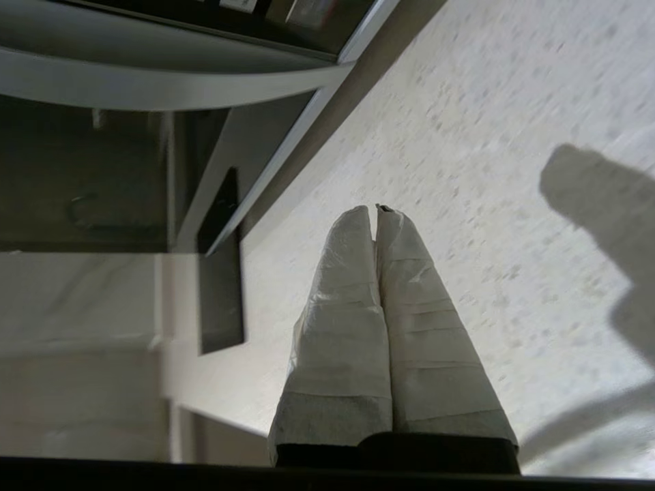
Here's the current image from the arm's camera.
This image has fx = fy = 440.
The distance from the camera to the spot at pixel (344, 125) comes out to 27.0 centimetres.
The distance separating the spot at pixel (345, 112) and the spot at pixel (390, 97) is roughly 4.8 centimetres.
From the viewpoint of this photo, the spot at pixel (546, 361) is 14.6 centimetres away.
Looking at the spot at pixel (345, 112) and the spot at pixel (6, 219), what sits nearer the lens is the spot at pixel (345, 112).
